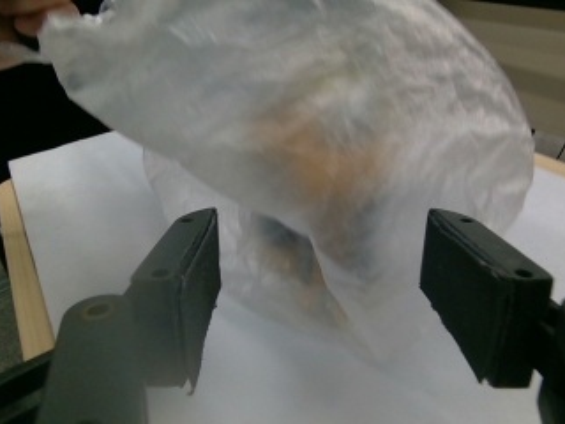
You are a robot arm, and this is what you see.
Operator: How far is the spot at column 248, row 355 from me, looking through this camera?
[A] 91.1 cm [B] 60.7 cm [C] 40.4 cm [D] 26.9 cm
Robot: [D] 26.9 cm
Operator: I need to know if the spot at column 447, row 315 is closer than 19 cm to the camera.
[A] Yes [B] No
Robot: [A] Yes
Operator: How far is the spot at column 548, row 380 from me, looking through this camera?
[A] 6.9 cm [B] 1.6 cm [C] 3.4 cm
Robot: [A] 6.9 cm
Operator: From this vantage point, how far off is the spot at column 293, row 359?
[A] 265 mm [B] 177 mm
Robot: [A] 265 mm
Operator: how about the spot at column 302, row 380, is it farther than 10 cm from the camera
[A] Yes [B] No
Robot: [A] Yes
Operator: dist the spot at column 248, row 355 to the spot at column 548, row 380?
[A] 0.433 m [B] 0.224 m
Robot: [B] 0.224 m
